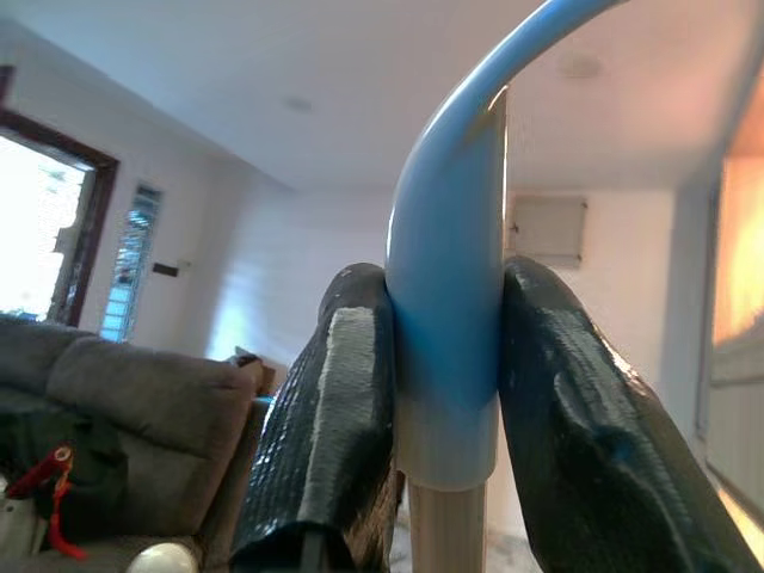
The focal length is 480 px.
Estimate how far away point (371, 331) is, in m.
0.068
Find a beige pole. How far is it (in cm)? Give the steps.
Position in the image: (445, 525)
Endpoints: (411, 527), (485, 527)
Span in pixels = 485 - 411 = 74 px
True span ≈ 1.6 cm
Depth = focal length × true span / span in pixels = 480 × 1.6 / 74 = 10.4 cm
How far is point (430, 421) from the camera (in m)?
0.091
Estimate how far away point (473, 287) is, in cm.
8.0
